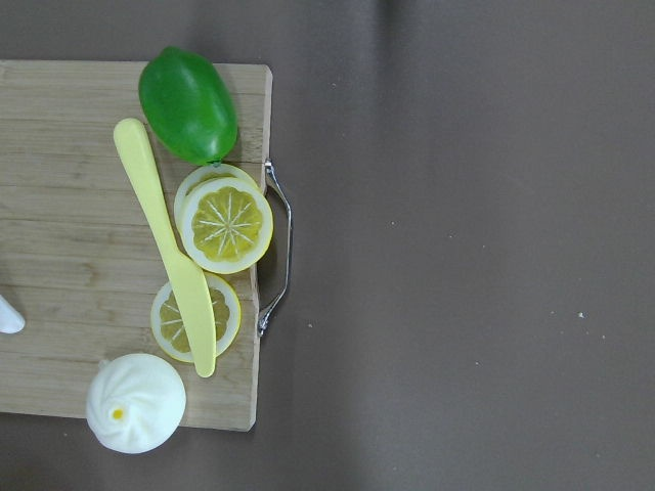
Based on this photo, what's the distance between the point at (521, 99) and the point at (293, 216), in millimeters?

170

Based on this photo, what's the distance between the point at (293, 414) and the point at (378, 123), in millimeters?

204

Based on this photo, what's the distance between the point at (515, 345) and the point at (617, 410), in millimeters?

78

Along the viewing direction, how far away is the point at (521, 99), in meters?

0.313

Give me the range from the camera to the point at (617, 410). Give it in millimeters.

306

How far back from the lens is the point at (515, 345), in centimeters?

31.1

